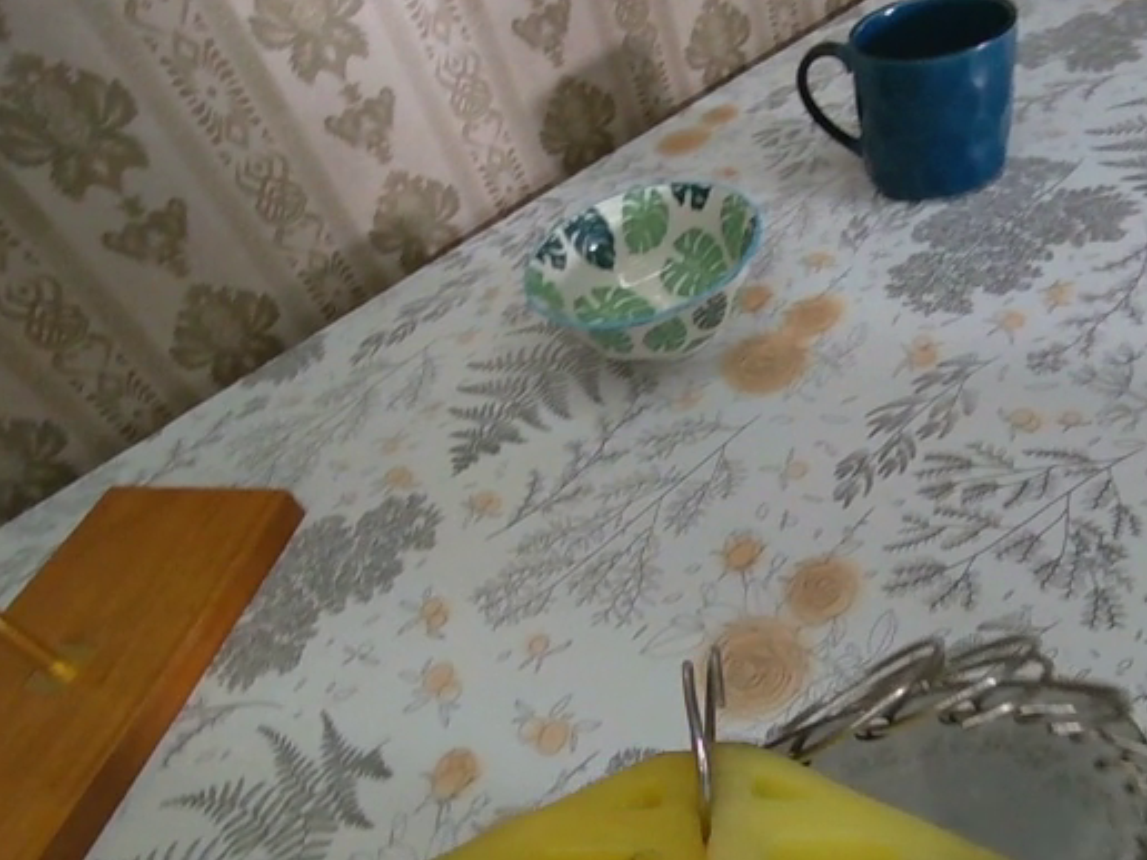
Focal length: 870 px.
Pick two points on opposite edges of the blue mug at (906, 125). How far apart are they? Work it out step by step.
Real size: about 11.2 cm
Opposite edges: (906, 1), (906, 198)
Size in pixels = 198 - 1 = 197 px
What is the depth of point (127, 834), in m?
0.332
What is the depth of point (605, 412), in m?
0.439
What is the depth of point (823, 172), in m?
0.552
